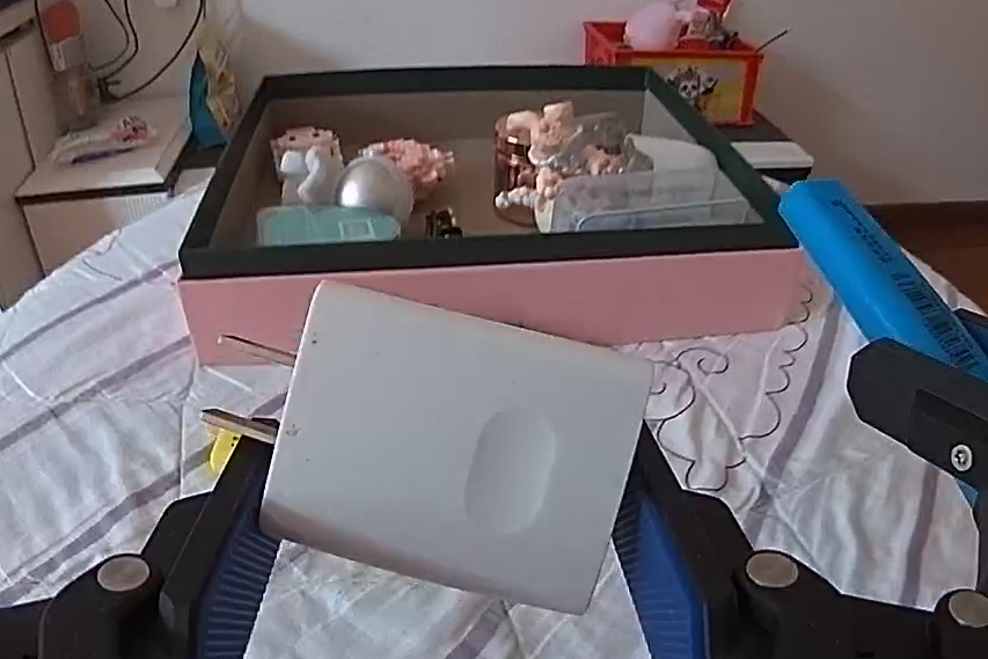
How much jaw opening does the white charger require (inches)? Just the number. 1.9
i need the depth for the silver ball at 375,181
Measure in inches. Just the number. 14.6
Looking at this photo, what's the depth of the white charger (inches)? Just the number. 3.7
